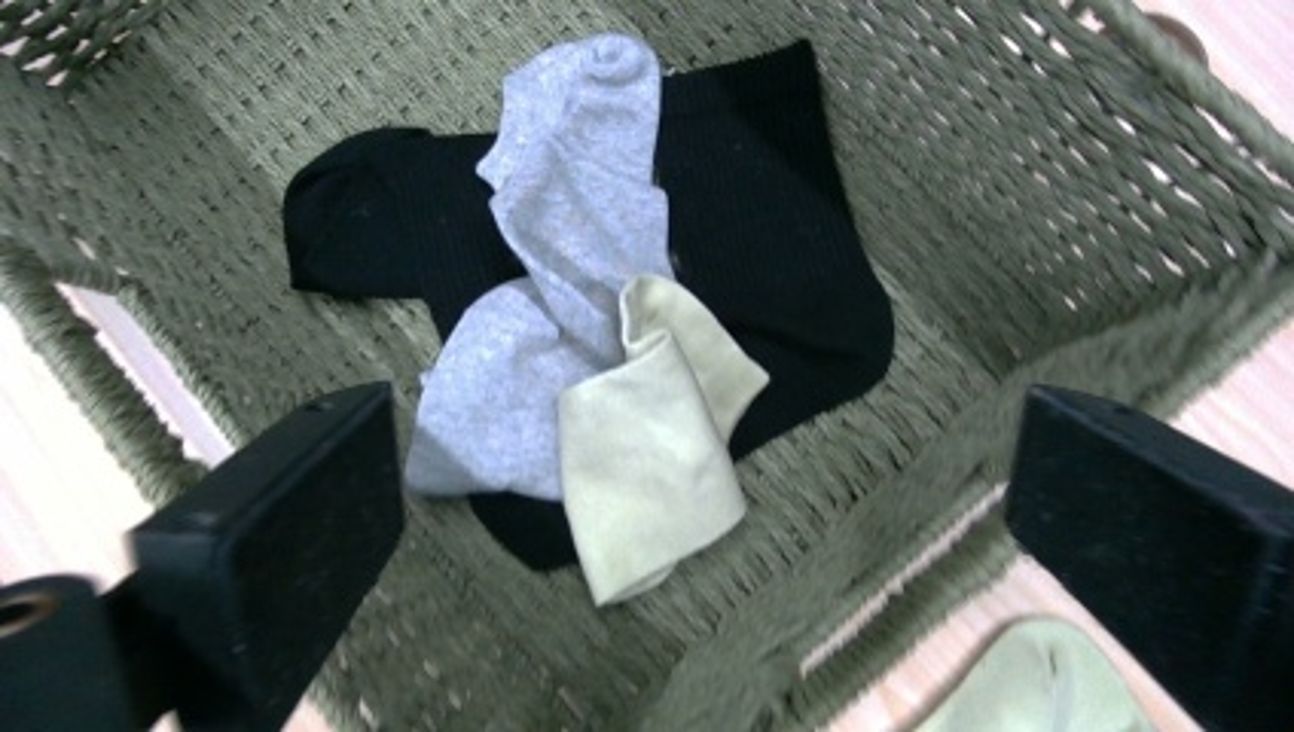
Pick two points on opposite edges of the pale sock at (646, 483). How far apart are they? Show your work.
Physical size ~ 12.1 cm
Edge pixels: (625, 600), (682, 288)
Size in the image = sqrt((682 - 625)**2 + (600 - 288)**2) = 317 px
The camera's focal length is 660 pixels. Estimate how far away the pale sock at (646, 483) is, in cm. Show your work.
Distance from the camera = focal length * physical size / size in the image = 660 * 12.1 / 317 = 25.2 cm
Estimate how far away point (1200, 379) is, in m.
0.148
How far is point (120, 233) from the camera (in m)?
0.252
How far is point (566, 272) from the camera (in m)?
0.248
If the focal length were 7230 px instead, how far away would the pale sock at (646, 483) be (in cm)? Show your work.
Distance from the camera = focal length * physical size / size in the image = 7230 * 12.1 / 317 = 276.0 cm
